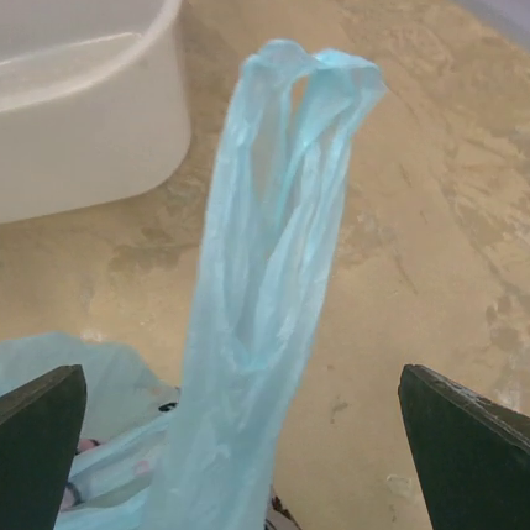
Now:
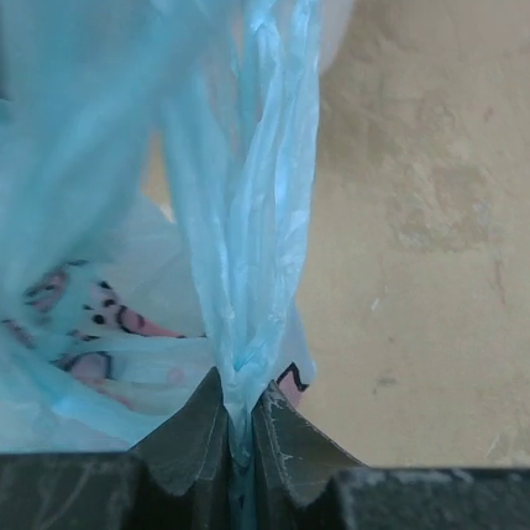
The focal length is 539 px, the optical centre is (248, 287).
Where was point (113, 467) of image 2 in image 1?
on the gripper
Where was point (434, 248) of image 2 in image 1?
[337, 269]
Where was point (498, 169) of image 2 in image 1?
[367, 178]
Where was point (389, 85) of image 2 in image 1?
hidden
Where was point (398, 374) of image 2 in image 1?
[347, 396]
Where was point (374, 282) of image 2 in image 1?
hidden
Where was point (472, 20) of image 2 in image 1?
hidden
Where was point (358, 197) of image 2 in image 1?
hidden
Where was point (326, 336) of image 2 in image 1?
hidden
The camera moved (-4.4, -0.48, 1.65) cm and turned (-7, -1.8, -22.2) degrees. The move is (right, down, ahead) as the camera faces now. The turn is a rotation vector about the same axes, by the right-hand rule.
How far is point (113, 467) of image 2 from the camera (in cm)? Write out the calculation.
Same point in image 1: it moves with the camera, so can't triangulate
Estimated depth ≈ 3.4 cm
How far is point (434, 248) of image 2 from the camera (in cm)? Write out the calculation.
Same point in image 1: (337, 269)
Lens distortion: small
Without the rotation = (337, 269) rotated by (7, 1.8, 22.2) degrees = (368, 243)
Shift in x = 368 - 434 = -66 px
Pixels from centre = 368 - 248 = 120 px
Depth = (focal length × move right - pixels from centre × move ahead) / shift = (539 × (-4.4) - 120 × 1.65) / (-66) = (-2371.6 - 198) / (-66) = -2569.6 / (-66) = 38.9 cm
